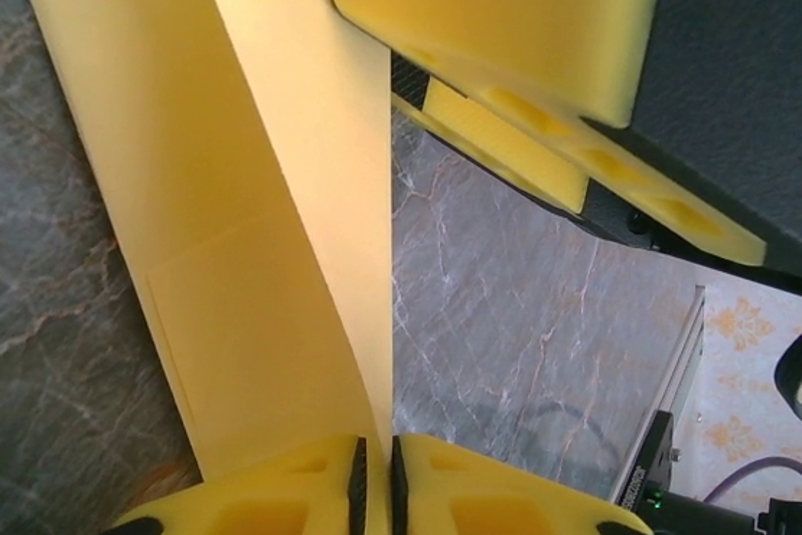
Q: What move in the plane perpendicular to the gripper's axis makes the tool tip face the paper at (277, 306) head-on, in m? Tell me briefly.
A: Just 0.014 metres left and 0.032 metres up.
